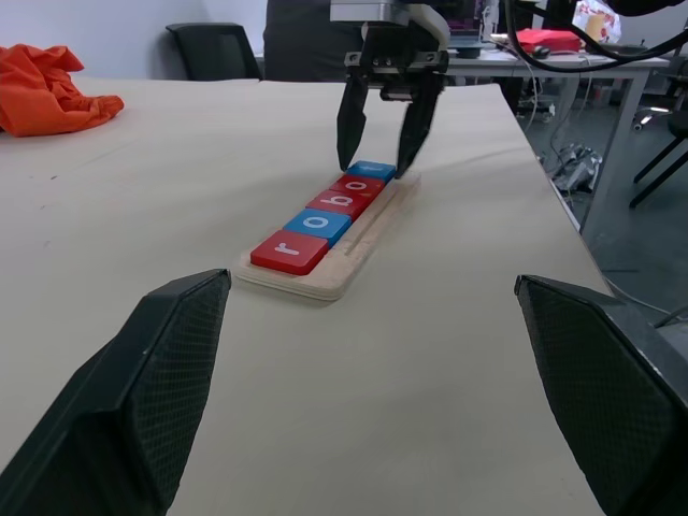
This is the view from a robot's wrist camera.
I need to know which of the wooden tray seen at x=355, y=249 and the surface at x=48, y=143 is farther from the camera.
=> the surface at x=48, y=143
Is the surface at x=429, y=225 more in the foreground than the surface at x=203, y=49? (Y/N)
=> Y
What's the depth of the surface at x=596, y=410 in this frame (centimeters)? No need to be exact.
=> 7 cm
